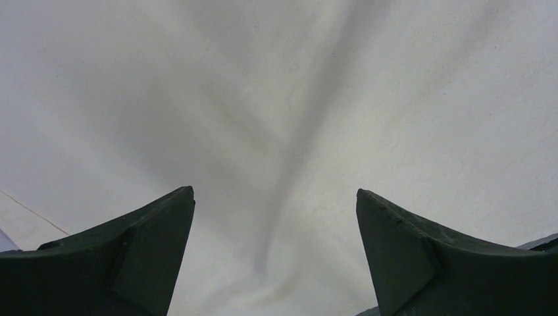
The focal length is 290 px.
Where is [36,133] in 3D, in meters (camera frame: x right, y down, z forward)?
(-0.207, -0.023, 0.240)

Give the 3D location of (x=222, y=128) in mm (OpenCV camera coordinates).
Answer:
(-44, -25, 222)

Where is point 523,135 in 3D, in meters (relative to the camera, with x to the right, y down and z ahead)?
(0.177, -0.017, 0.204)

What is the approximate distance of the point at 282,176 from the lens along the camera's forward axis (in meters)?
0.236

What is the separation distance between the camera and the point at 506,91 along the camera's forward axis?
19.1 cm

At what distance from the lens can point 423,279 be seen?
0.265 feet

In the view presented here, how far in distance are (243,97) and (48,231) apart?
0.257 metres

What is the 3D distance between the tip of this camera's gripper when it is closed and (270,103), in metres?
0.085

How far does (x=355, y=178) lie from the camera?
0.758ft

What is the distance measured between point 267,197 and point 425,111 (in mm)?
141

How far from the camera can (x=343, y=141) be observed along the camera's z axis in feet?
0.716

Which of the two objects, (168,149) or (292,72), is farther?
(168,149)

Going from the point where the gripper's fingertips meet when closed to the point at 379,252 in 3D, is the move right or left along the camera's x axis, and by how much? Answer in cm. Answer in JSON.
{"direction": "right", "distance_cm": 4.3}

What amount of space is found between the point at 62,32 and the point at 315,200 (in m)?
0.229

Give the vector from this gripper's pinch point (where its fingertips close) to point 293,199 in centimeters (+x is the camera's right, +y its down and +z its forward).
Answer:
(1.5, 1.6, 9.6)

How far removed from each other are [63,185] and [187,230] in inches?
7.81

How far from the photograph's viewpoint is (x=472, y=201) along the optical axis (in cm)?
23.1

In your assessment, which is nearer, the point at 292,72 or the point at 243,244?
the point at 292,72

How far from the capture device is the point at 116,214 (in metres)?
0.273

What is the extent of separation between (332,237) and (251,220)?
0.076 metres

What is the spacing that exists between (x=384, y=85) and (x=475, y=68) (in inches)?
2.31

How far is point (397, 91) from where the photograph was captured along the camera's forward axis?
0.650ft

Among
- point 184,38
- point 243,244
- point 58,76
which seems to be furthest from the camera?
point 243,244

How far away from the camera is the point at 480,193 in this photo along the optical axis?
0.227m

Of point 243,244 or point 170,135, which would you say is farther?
point 243,244

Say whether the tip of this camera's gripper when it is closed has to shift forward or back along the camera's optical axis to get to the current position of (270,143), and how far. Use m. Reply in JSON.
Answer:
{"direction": "forward", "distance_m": 0.075}

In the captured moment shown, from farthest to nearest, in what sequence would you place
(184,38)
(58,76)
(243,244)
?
(243,244) > (58,76) > (184,38)
